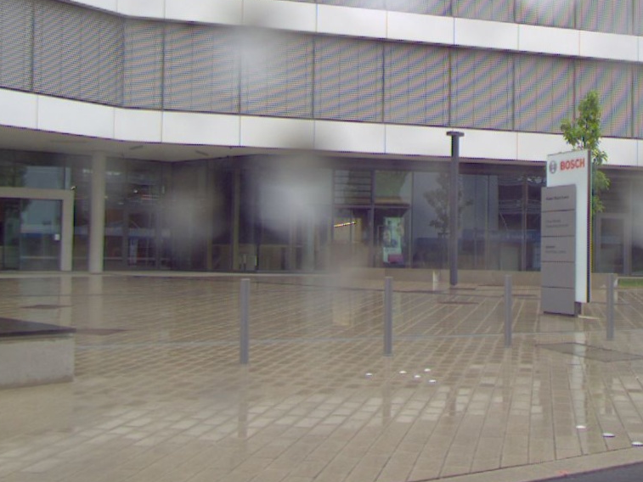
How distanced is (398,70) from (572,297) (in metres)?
18.7

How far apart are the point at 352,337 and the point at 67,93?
2084 cm

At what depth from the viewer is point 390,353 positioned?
9731 mm

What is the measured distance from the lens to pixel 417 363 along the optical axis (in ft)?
29.5

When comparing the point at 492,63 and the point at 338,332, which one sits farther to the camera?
the point at 492,63

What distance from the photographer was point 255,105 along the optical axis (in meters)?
31.3

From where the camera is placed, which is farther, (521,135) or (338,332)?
(521,135)

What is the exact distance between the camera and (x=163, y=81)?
30.6 m

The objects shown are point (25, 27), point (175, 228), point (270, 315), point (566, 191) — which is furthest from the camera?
point (175, 228)

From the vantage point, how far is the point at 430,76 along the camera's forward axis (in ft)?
106

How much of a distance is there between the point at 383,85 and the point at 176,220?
10563mm

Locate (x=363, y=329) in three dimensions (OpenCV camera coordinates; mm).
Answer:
(615, 1209, 11843)

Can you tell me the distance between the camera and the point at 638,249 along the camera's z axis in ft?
240

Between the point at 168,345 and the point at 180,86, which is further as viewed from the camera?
the point at 180,86

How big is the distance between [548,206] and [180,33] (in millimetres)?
19157

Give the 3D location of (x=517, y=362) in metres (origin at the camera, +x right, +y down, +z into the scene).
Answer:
(2.12, 1.27, 8.89)

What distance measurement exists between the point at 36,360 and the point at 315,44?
24.9m

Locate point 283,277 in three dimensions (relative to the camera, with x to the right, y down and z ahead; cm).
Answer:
(-143, 136, 3296)

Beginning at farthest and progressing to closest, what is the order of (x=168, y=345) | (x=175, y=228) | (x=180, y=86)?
(x=175, y=228) → (x=180, y=86) → (x=168, y=345)

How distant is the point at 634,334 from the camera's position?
36.7 feet

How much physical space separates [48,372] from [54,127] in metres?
21.8

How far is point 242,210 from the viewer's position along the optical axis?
127 ft

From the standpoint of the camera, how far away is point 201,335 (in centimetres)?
1147
